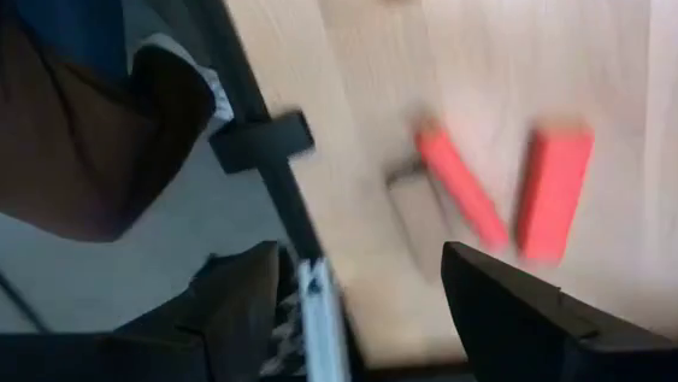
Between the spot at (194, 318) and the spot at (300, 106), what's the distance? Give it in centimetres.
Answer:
About 16.8 cm
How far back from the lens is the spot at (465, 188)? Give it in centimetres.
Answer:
About 20.9 cm
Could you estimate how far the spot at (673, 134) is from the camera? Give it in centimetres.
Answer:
About 20.1 cm
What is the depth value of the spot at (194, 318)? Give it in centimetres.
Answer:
About 6.1 cm
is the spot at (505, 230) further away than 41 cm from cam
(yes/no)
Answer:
No
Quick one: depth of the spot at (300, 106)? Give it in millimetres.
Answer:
About 215 mm
